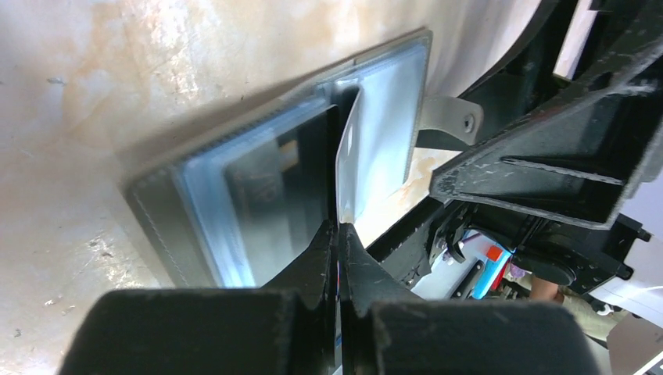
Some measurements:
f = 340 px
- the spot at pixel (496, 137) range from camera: 154 mm
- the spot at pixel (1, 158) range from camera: 77 mm
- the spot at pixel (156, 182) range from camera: 107 mm
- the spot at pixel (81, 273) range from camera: 103 mm
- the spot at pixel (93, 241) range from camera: 101 mm
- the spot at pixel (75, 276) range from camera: 103 mm
